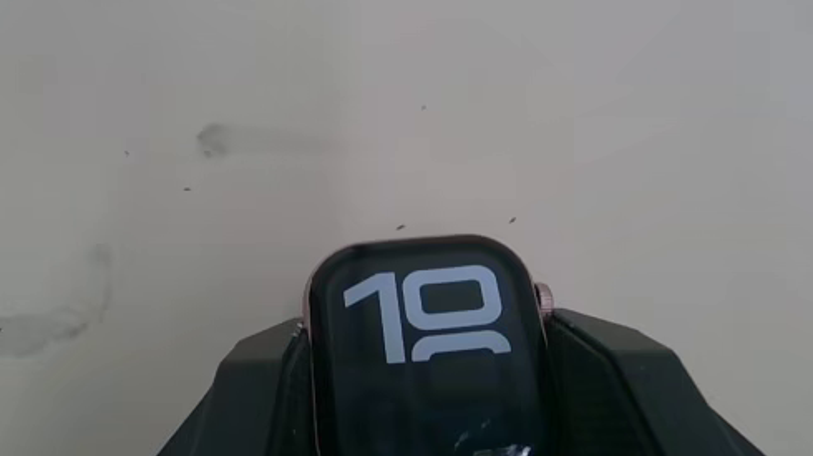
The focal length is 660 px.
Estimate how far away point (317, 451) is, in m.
0.09
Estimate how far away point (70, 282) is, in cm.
11.6
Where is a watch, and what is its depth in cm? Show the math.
Position in the image: (425, 332)
Opposite edges: (312, 376), (547, 363)
Apparent size = √((547 - 312)² + (376 - 363)²) = 235 px
Actual size ≈ 3.3 cm
Depth = focal length · actual size / apparent size = 660 · 3.3 / 235 = 9.3 cm
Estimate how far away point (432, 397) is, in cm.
9.0
